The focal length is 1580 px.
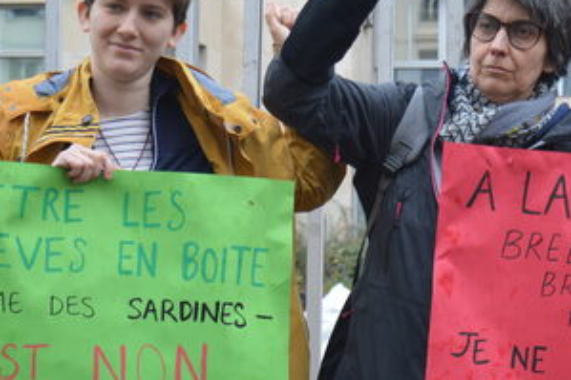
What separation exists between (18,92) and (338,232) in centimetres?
1307

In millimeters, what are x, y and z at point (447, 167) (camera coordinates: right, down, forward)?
(351, -50, 3403)

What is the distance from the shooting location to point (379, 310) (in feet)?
11.3

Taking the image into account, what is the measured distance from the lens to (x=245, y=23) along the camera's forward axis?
4.85 m

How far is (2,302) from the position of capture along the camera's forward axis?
137 inches

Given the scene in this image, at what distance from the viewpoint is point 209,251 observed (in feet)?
11.4

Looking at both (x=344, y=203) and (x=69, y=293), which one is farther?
(x=344, y=203)

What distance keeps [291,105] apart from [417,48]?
1976cm

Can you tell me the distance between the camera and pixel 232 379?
3.46 m

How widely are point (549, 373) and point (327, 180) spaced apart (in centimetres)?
69

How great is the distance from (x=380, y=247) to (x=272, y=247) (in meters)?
0.24

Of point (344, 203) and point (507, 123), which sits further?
point (344, 203)

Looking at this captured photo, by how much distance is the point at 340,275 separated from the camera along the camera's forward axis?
1520 cm

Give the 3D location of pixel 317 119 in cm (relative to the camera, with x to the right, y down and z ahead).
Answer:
(7, -15, 342)

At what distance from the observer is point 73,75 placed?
3.50 meters

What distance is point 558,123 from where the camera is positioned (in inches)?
136

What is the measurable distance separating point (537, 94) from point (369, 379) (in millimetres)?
732

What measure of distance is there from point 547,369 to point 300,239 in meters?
8.65

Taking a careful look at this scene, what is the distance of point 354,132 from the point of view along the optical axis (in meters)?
3.47

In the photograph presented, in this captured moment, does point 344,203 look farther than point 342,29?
Yes

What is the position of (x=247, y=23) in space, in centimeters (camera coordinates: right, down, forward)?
(-12, -51, 488)
